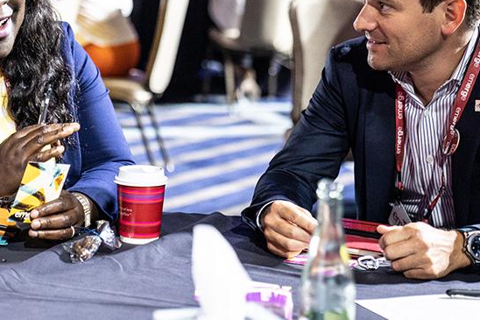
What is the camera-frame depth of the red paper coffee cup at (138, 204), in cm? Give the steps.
Edge pixels: (141, 164), (141, 244)
True span across the view ~ 13.4 cm
Span in pixels = 244 - 164 = 80 px
Focal length ~ 930 px
Depth = focal length * true span / span in pixels = 930 * 13.4 / 80 = 155.8 cm
